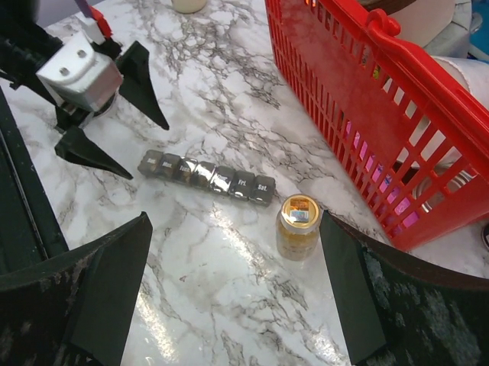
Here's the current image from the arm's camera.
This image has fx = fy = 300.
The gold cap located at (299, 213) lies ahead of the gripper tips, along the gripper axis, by 9 cm.
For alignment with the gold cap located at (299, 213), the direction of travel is right.
